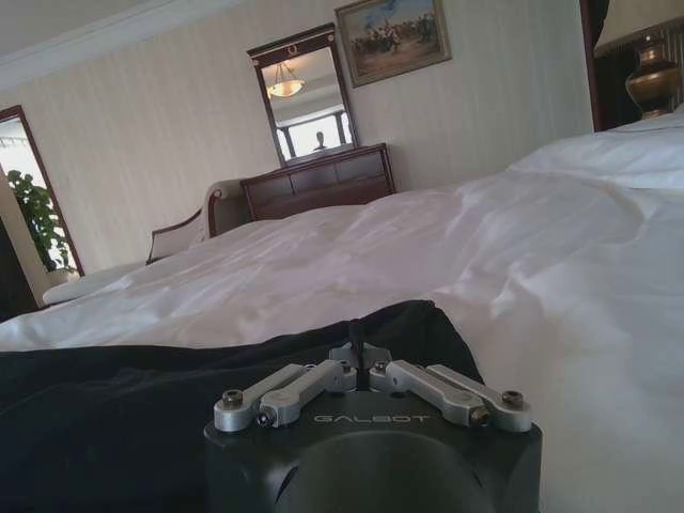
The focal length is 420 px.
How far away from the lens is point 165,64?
3616 millimetres

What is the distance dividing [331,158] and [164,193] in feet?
5.85

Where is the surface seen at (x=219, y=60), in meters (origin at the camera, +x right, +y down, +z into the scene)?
(-1.001, -1.698, 3.536)

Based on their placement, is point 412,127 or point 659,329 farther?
point 412,127

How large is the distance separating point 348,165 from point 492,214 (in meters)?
2.47

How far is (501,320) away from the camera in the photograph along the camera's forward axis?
36.1cm

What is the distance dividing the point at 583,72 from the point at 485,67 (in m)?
0.71

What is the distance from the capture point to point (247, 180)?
3.27 metres

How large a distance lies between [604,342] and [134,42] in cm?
431.4

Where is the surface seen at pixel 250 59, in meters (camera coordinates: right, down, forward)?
(-0.727, -1.683, 3.489)

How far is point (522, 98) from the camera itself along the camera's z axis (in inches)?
127.87

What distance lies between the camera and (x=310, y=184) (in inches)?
125.37

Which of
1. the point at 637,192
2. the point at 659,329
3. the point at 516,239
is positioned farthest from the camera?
the point at 637,192

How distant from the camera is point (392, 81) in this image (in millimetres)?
3370

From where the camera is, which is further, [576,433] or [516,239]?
[516,239]

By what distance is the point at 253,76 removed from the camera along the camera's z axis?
11.565ft

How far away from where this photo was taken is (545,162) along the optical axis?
4.062ft

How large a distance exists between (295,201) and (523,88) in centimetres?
197.7

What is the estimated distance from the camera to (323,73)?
339.9cm

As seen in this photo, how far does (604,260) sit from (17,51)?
4942 millimetres

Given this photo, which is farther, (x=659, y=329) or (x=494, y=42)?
(x=494, y=42)

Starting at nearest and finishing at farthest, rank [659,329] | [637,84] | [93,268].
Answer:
[659,329]
[637,84]
[93,268]

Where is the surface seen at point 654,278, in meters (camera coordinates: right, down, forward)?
(0.243, 0.014, 0.317)
